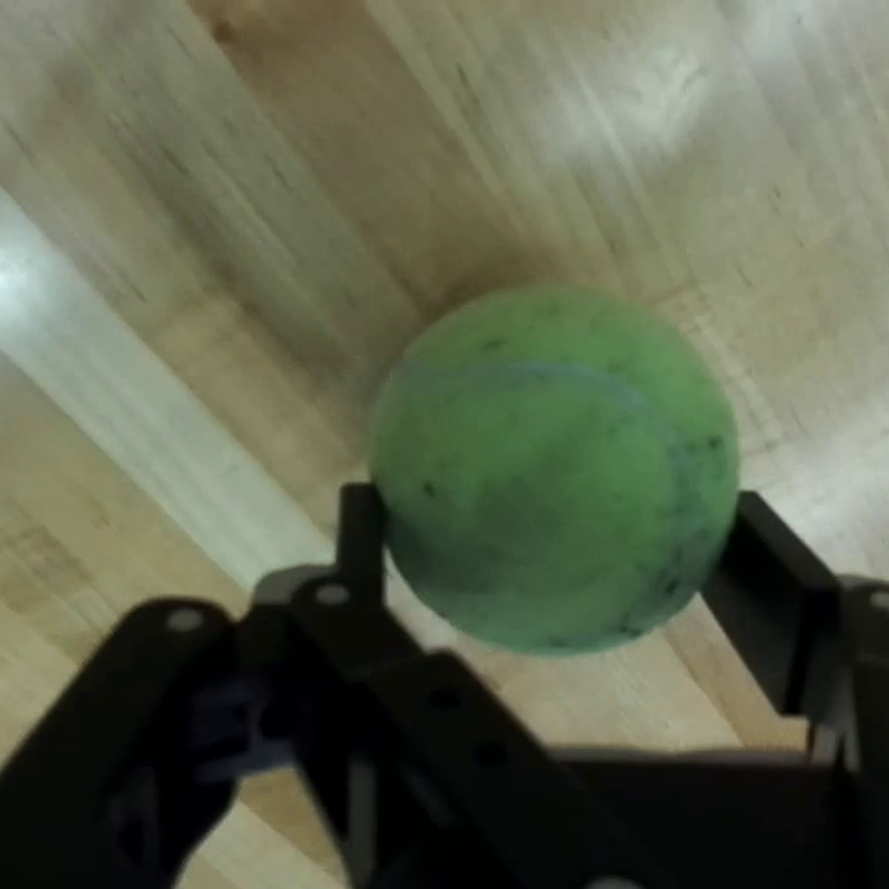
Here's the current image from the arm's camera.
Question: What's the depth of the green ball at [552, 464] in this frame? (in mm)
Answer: The green ball at [552, 464] sits about 143 mm away.

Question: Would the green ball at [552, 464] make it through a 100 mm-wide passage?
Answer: Yes

